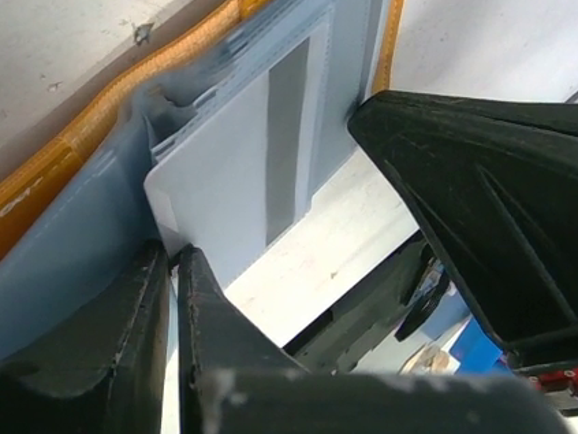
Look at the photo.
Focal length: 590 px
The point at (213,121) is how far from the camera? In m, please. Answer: Roughly 0.125m from the viewpoint.
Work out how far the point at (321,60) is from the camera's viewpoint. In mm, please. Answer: The point at (321,60) sits about 149mm away.
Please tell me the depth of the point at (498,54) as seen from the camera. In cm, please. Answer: Estimated at 28.7cm.
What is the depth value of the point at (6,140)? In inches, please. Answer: Roughly 3.9in from the viewpoint.
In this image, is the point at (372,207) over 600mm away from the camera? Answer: No
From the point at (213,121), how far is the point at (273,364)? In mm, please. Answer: Roughly 63mm in a straight line.
